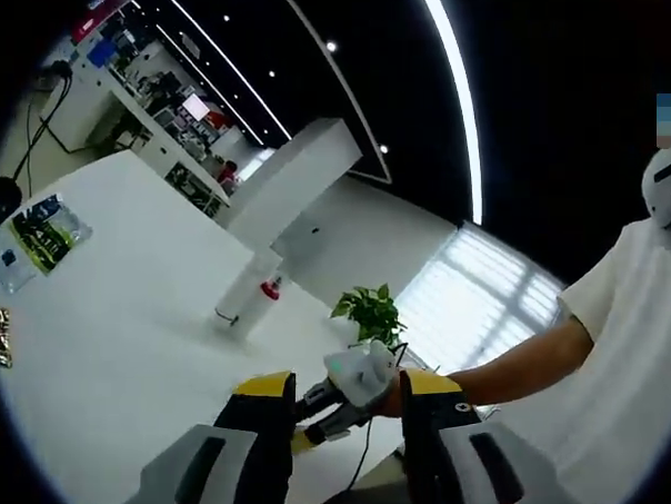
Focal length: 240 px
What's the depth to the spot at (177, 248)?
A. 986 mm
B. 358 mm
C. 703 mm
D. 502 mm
D.
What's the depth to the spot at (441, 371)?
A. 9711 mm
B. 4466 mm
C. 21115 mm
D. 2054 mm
D.
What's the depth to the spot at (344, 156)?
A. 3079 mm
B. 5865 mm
A.
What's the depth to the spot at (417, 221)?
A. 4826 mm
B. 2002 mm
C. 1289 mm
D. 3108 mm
D.
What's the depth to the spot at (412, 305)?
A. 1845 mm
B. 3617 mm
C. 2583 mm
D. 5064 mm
C.
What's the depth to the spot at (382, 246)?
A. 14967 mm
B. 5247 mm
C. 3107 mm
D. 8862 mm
C.
